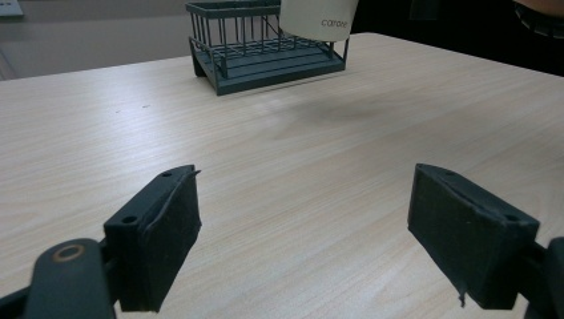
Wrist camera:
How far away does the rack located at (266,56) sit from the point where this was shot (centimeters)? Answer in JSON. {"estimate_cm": 46.5}
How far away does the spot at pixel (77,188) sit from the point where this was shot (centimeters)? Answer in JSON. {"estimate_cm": 23.1}
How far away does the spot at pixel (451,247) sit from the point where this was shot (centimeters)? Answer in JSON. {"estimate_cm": 7.7}
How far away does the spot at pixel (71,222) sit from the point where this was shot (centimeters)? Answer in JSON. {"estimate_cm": 20.1}
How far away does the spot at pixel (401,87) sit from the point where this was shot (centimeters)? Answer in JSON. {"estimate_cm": 44.2}
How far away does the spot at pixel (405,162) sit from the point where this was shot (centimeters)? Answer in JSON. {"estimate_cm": 27.0}
